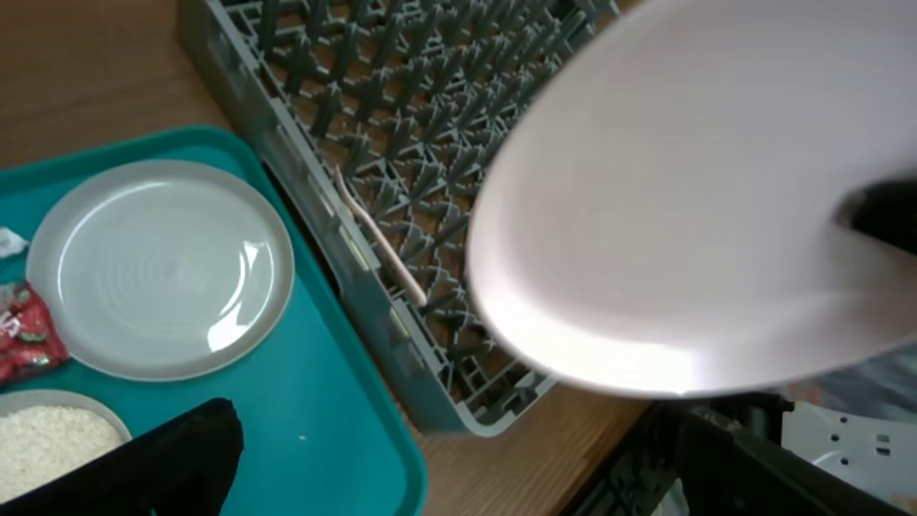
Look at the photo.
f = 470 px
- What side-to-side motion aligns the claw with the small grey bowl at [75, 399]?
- 269mm left
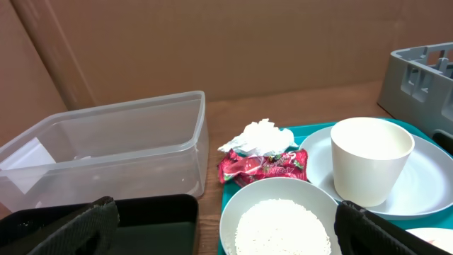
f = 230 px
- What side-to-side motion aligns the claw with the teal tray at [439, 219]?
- 225mm right
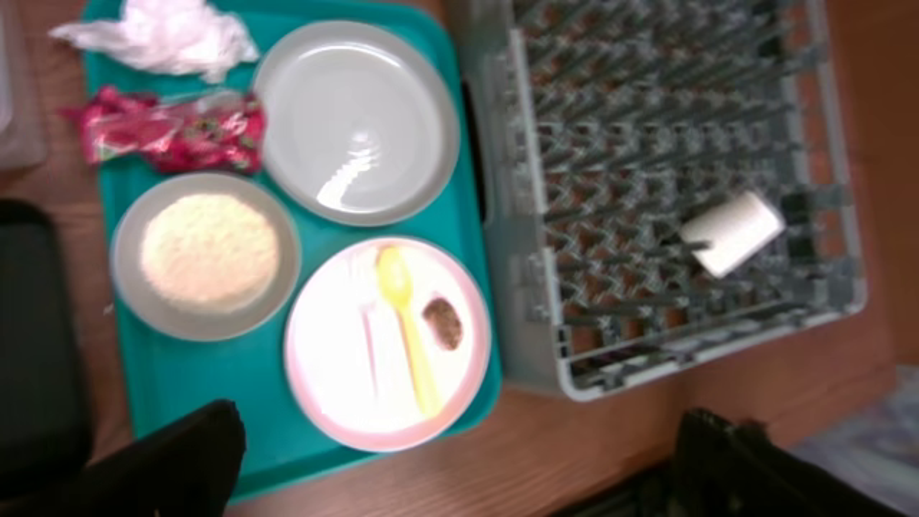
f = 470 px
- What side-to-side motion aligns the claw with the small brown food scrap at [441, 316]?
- 18mm left
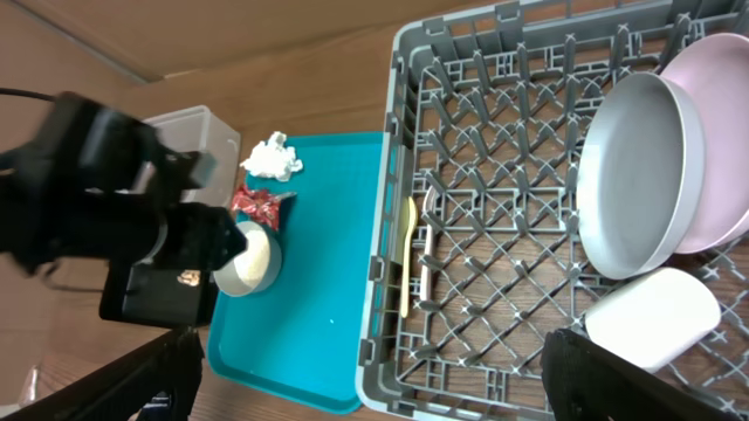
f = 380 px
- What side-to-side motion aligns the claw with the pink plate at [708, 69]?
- 291mm right
